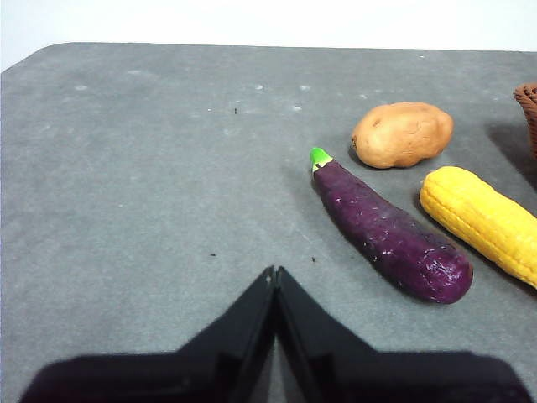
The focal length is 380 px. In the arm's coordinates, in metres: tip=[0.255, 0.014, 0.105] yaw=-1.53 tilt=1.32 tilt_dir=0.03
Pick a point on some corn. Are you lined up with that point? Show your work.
Corn: at (482, 220)
Going straight down, the gripper lands: below the image
Error right in the image ~ 0.147 m
Error up in the image ~ 0.118 m
Image right, in the arm's axes = (cos(yaw), sin(yaw)) = (cos(-1.53), sin(-1.53)) = (0.041, -0.999)
Image up, in the arm's axes = (-sin(yaw), cos(yaw)) = (0.999, 0.041)
Move = error right * image right + error up * image up = 0.147 * (0.041, -0.999) + 0.118 * (0.999, 0.041) = (0.124, -0.142) m
New position = tip + move = (0.255, 0.014) + (0.124, -0.142) = (0.379, -0.128) m
Distance to move = sqrt(0.124**2 + (-0.142)**2) = 0.189 m
Lined up (within 0.02 m)? 0.189 >= 0.02, so no
